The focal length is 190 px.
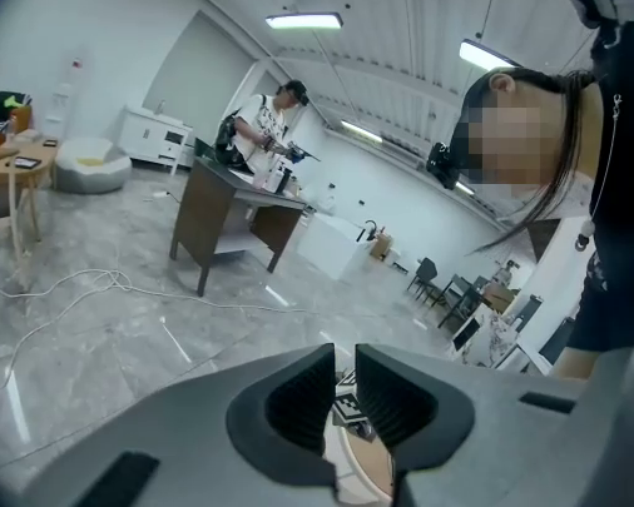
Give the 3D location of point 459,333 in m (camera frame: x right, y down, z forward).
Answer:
(1.745, 1.021, 1.859)

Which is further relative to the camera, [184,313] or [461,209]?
[461,209]

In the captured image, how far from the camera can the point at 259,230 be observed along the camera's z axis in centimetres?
175.5

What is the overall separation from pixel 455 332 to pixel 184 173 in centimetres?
546.0

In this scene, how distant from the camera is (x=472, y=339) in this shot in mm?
1540

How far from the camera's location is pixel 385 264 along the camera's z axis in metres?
4.509

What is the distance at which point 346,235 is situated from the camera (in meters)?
2.193

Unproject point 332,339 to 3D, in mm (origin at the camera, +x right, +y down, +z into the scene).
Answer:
(109, 657, 1353)

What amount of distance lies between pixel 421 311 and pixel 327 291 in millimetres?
1954

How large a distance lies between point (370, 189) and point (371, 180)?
23.8 cm

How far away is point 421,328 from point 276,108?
2939 millimetres

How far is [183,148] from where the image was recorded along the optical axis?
2.670 m

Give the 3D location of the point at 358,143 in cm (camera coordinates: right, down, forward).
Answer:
(106.4, -296.0, 452.7)

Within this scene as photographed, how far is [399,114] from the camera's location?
282.5 cm

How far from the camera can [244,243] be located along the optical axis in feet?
5.093

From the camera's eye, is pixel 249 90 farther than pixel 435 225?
No

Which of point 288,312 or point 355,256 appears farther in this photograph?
point 355,256

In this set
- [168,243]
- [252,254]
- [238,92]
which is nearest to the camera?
[168,243]

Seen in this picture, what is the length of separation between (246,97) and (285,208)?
3160 mm

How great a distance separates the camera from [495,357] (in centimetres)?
137.3

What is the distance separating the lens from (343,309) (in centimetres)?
180.7

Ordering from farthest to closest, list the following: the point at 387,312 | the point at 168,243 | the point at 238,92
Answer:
the point at 238,92
the point at 387,312
the point at 168,243

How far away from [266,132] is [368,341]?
1923 mm
